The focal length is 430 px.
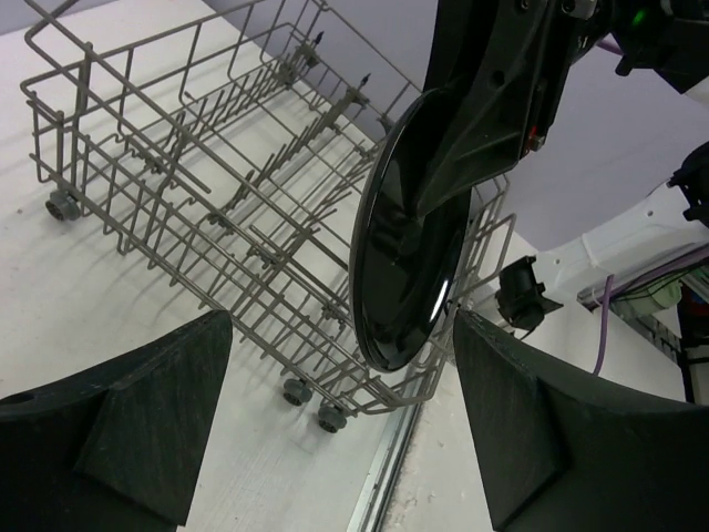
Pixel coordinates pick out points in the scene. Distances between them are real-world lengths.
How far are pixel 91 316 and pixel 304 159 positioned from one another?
0.40 metres

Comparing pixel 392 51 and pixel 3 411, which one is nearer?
pixel 3 411

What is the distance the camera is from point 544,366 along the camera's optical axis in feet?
0.30

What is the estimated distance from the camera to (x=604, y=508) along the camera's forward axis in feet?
0.21

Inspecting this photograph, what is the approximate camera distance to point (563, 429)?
0.230ft

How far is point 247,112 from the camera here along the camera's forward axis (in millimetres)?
694

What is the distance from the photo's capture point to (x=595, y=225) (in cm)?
82.9

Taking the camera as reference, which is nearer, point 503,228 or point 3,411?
point 3,411

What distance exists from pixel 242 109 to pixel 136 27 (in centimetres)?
20.1

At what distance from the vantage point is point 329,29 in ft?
2.55

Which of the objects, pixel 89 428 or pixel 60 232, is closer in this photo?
pixel 89 428

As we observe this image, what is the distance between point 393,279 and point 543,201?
69.4 cm

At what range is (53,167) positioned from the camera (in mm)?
492

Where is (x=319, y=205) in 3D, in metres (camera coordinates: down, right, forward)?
(-0.101, -0.057, 0.660)

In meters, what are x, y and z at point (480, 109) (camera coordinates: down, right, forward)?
(-0.082, 0.062, 0.216)

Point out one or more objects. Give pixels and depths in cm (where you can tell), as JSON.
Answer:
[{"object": "black plate", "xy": [408, 261], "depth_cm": 26.1}, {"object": "grey wire rack", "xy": [212, 178]}]

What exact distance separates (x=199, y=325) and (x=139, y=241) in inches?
14.35

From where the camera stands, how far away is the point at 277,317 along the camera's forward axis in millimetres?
521
